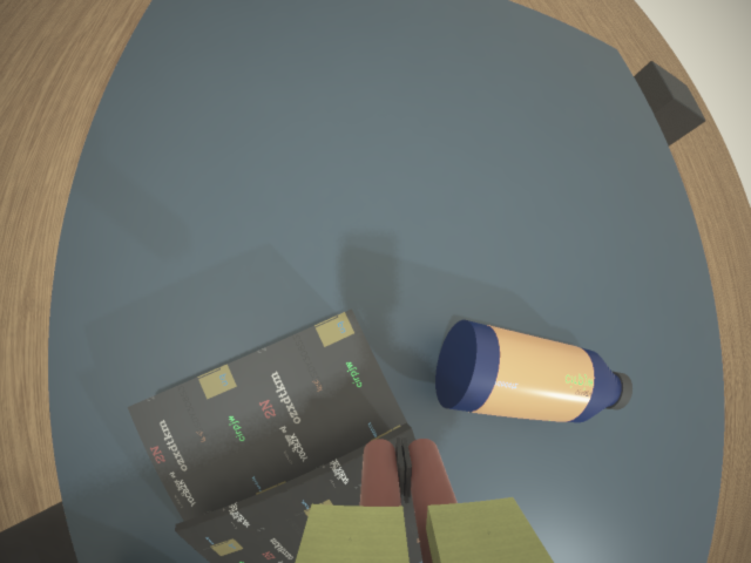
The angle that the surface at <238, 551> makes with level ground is 27°.
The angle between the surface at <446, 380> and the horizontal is 90°.
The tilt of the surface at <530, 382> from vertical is 78°.
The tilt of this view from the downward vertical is 19°.
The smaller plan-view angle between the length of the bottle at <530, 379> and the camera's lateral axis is 12°.
